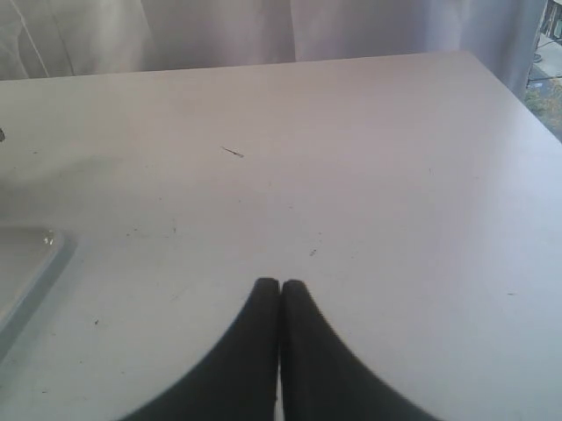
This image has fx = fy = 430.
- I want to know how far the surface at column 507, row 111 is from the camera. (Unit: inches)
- 20.1 inches.
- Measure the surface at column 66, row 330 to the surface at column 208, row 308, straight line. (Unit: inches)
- 4.1 inches.
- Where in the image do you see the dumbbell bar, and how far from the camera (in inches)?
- I don't see any dumbbell bar in this image.
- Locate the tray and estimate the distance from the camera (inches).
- column 25, row 262, 14.7 inches
